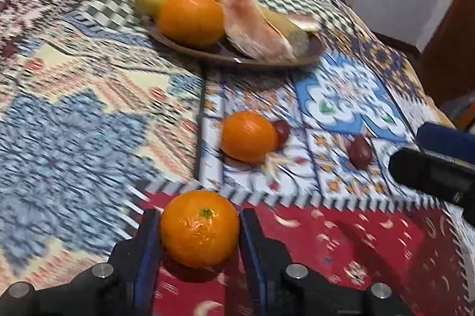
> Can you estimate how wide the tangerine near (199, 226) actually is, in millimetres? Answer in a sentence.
A gripper closing on the tangerine near (199, 226) needs an opening of about 31 mm.
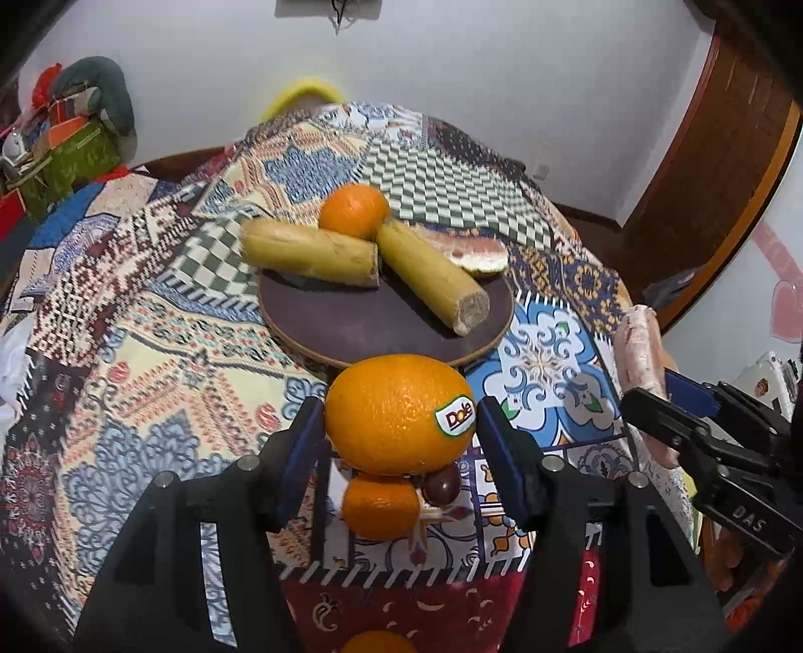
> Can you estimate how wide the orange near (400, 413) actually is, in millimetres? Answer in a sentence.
A gripper closing on the orange near (400, 413) needs an opening of about 54 mm.
